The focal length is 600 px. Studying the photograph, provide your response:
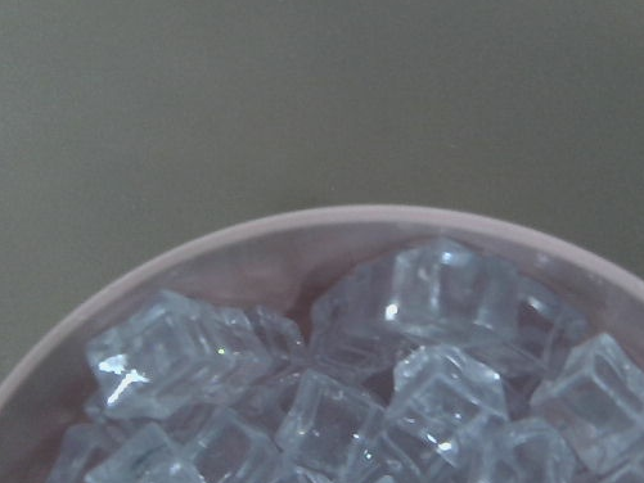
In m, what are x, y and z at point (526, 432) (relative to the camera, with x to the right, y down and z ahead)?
(0.051, 0.048, 0.148)

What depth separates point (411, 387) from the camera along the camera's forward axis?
15.4cm

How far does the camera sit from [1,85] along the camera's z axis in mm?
236

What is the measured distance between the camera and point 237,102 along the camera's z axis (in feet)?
0.741

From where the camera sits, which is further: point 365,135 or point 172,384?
point 365,135

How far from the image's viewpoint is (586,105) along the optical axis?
21.1 centimetres

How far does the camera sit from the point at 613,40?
0.211m

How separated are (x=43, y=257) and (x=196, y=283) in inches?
4.38

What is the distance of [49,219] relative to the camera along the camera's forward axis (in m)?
0.233

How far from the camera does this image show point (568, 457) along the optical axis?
14.5cm

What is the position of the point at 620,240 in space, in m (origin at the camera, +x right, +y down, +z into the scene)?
(0.107, 0.000, 0.209)

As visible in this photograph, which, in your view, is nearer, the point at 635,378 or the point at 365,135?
the point at 635,378

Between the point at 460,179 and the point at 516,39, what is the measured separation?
0.055 m

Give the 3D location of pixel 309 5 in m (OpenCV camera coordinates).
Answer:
(-0.005, -0.088, 0.223)

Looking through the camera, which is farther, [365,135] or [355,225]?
[365,135]

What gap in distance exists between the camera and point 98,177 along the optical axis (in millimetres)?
231

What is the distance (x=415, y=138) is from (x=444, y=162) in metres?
0.014

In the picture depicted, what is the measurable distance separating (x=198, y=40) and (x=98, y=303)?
127mm

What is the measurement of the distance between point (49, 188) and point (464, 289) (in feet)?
0.548

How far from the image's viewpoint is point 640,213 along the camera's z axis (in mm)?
209

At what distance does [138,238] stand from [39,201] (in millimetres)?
42
